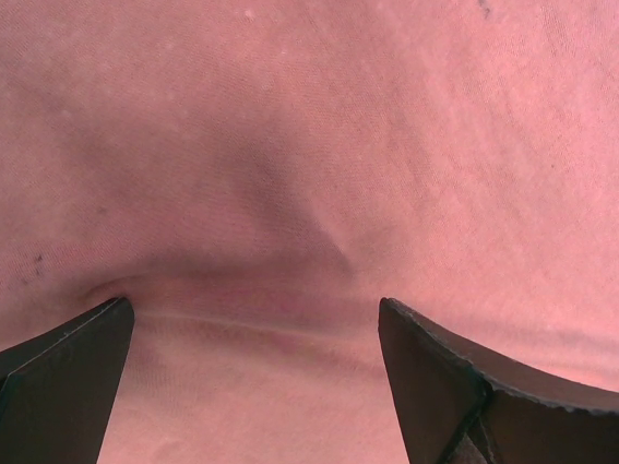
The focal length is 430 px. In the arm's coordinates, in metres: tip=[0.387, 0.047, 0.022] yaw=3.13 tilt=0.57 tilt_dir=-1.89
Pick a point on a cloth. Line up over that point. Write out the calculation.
Cloth: pixel (253, 154)
Going straight down, the gripper lands at: (248, 294)
Offset right in the image ≈ 0.002 m
Offset up in the image ≈ 0.051 m
Image right, in the arm's axes = (cos(yaw), sin(yaw)) = (cos(3.13), sin(3.13)) = (-1.000, 0.012)
Image up, in the arm's axes = (-sin(yaw), cos(yaw)) = (-0.012, -1.000)
Move = offset right * image right + offset up * image up = 0.002 * (-1.000, 0.012) + 0.051 * (-0.012, -1.000) = (-0.003, -0.051) m
New position = tip + move = (0.387, 0.047) + (-0.003, -0.051) = (0.384, -0.004) m
Distance to move = sqrt((-0.003)^2 + (-0.051)^2) = 0.051 m
Lined up before moving (within 0.02 m)? 0.051 >= 0.02, so no
